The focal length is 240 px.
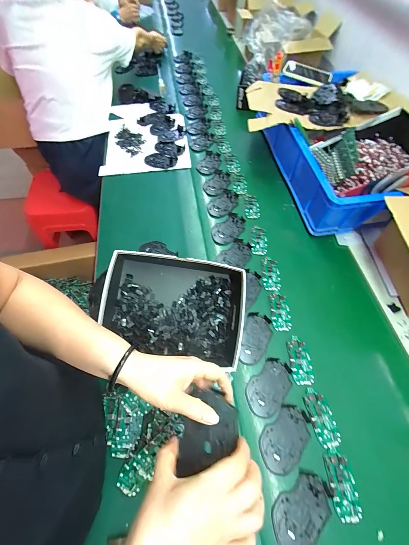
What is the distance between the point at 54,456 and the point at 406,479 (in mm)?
757

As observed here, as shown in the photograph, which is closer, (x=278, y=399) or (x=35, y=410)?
(x=35, y=410)

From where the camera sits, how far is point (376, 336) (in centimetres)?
61.8

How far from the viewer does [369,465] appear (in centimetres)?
60.2

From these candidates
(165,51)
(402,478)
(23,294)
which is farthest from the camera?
(165,51)

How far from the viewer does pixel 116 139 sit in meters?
0.876

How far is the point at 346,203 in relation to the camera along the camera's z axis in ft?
1.782

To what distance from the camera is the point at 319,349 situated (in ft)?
2.353

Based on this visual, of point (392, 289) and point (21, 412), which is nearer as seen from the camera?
point (21, 412)

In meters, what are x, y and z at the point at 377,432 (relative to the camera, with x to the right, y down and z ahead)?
(0.451, 0.417, 0.613)

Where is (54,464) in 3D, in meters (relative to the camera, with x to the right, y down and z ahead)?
(-0.139, 0.178, 0.218)

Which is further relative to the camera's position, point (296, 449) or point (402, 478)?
point (402, 478)

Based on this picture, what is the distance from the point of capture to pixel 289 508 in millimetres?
393

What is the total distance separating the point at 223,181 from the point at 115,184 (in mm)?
366

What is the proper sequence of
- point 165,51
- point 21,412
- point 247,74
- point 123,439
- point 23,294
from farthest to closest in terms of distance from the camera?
1. point 165,51
2. point 247,74
3. point 123,439
4. point 23,294
5. point 21,412

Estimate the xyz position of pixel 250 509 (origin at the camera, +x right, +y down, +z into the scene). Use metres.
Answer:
(0.043, 0.221, 0.219)

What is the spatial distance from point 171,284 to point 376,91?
85.6 cm

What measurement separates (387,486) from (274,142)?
3.298 ft

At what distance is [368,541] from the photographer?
525 millimetres

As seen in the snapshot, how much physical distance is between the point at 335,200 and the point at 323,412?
1.490ft

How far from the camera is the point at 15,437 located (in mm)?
174

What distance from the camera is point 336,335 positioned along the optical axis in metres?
0.683

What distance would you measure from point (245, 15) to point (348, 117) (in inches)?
30.94
